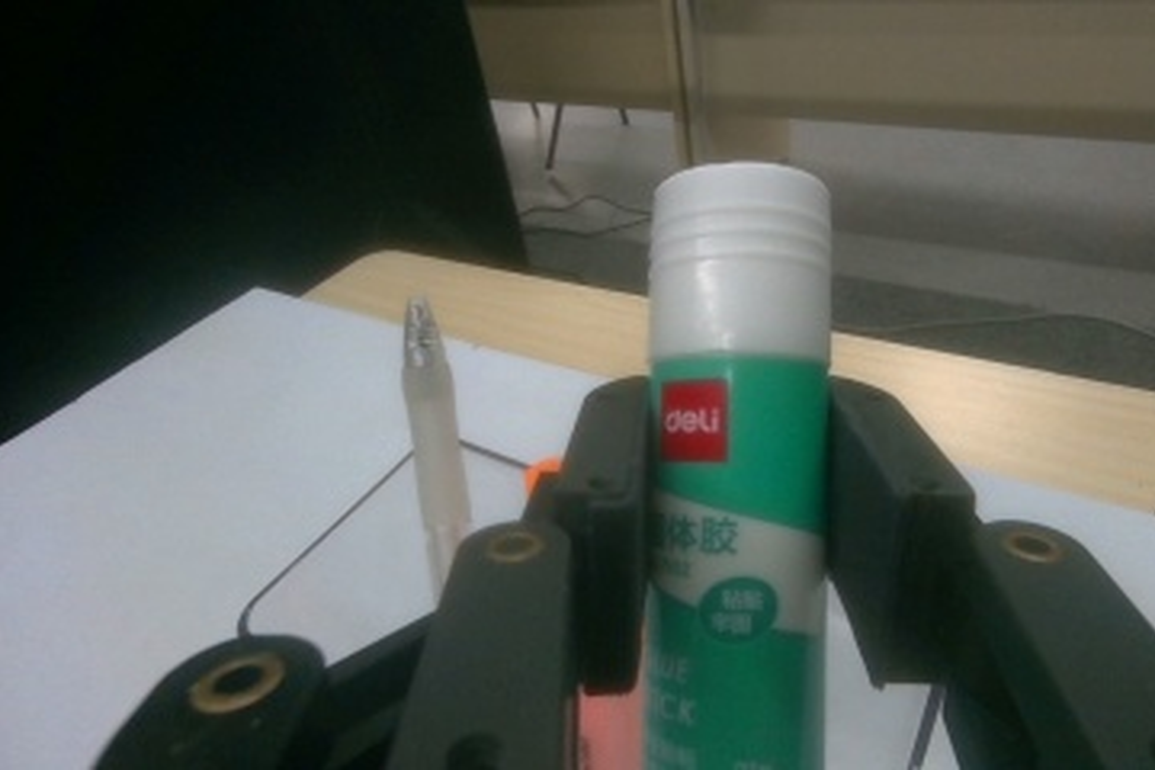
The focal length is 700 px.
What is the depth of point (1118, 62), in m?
1.228
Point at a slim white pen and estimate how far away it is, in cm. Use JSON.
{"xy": [431, 393], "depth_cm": 16.2}
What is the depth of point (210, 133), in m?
0.816
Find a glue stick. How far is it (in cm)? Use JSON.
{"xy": [742, 213], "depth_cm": 8.8}
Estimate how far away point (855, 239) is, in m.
1.783
